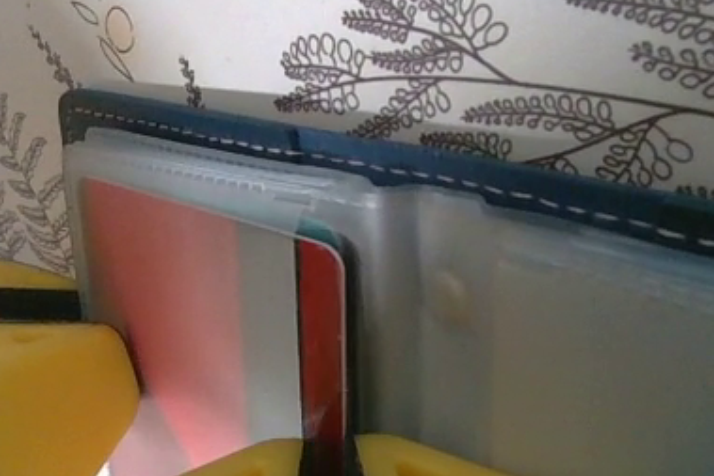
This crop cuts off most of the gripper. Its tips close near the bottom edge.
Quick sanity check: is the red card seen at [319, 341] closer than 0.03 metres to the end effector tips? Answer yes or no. yes
